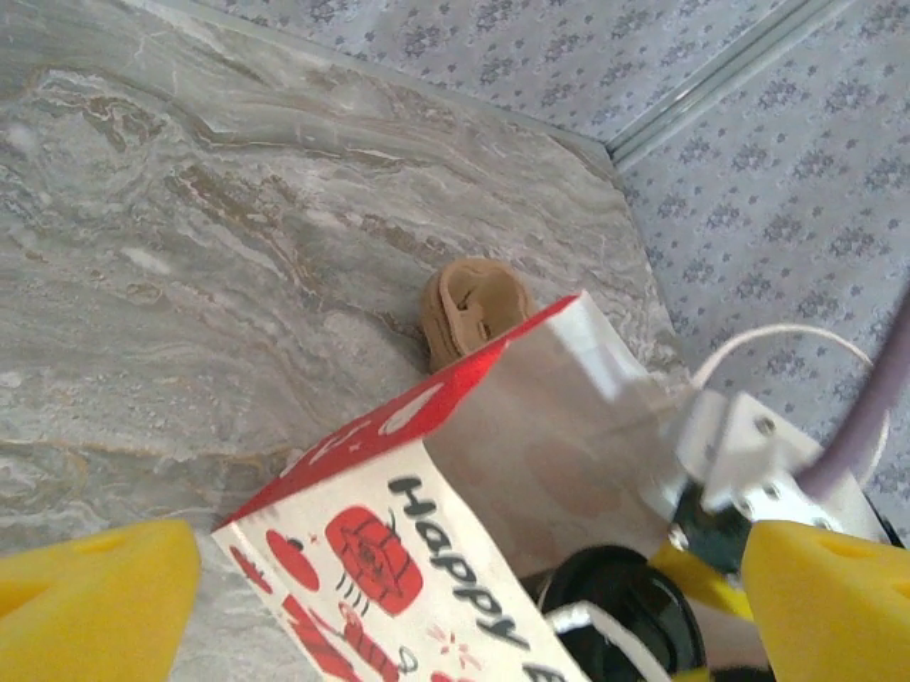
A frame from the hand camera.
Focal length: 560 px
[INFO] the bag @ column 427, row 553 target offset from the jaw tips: Left: 14mm, down: 74mm, forward: 70mm.
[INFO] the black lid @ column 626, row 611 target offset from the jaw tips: Right: 66mm, down: 128mm, forward: 91mm.
